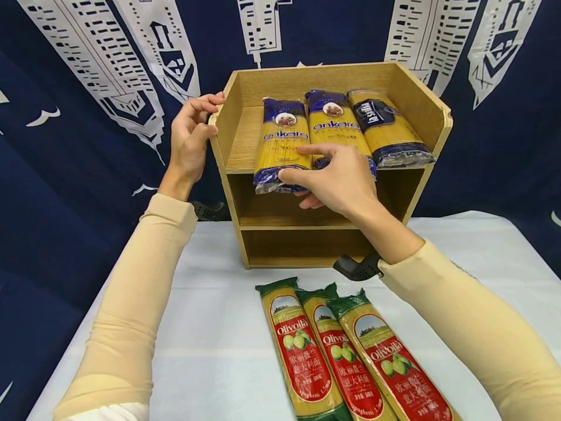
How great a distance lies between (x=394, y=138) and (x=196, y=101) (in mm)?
294

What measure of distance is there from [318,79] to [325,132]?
0.591 feet

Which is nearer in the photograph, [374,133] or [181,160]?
[181,160]

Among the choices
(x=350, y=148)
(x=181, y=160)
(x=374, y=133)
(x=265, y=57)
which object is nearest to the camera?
(x=350, y=148)

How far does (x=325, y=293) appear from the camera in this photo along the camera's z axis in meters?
0.58

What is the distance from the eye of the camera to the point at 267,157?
1.316 ft

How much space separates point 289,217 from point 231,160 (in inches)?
6.62

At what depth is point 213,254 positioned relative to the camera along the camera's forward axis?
68.5cm

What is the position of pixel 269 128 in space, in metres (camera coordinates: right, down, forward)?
(-0.019, -0.156, 0.475)

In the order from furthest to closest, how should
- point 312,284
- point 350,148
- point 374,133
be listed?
point 312,284, point 374,133, point 350,148

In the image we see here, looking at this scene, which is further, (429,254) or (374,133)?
(374,133)

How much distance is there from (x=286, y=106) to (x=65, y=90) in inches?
17.10

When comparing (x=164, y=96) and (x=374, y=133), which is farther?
(x=164, y=96)

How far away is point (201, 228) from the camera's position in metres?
0.75

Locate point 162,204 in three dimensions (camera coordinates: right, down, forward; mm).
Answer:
(-159, -10, 373)

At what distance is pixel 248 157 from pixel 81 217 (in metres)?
0.43

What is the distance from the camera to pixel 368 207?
0.995 ft

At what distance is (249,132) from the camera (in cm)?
51.3

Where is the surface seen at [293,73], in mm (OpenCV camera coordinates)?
(25, -301, 551)

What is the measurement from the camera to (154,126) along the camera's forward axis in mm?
614

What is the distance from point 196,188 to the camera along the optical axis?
91.3cm

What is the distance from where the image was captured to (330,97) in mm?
543

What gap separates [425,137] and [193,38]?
0.42 m
